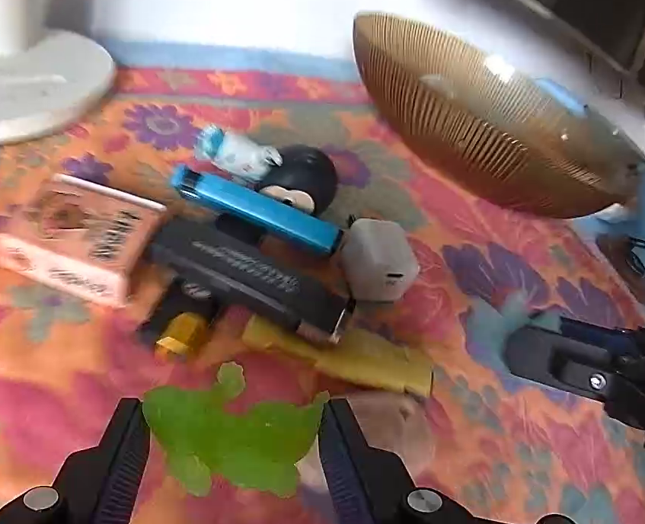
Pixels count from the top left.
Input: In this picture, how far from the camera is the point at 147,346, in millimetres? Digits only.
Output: 154
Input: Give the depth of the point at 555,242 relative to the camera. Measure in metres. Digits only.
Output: 0.345
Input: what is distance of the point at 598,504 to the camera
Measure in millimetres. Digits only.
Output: 178
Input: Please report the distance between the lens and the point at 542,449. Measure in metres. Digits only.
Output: 0.191
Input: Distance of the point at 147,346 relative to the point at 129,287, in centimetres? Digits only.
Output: 2.3
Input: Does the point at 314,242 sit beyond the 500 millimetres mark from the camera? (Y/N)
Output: N.
